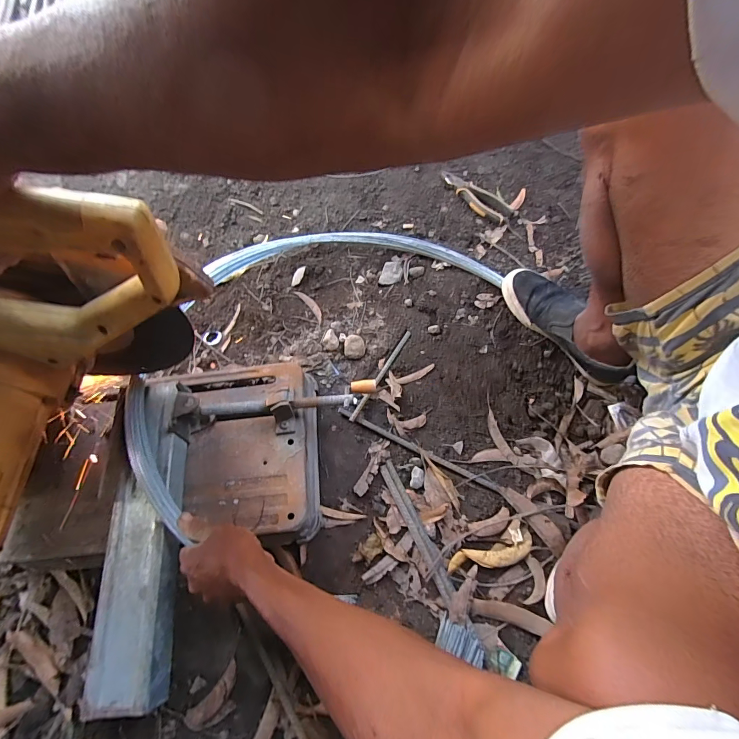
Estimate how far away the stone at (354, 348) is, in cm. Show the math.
Edge pixels: (354, 334), (354, 359)
Real size ≈ 4.9 cm
Size in the image = 359 - 334 = 25 px
Focal length ≈ 370 px
Depth = focal length * real size / size in the image = 370 * 4.9 / 25 = 72.5 cm
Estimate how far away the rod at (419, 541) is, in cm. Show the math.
Edge pixels: (385, 461), (453, 599)
Real size ≈ 24.2 cm
Size in the image = sqrt((453 - 385)^2 + (599 - 461)^2) = 154 px
Depth = focal length * real size / size in the image = 370 * 24.2 / 154 = 58.1 cm
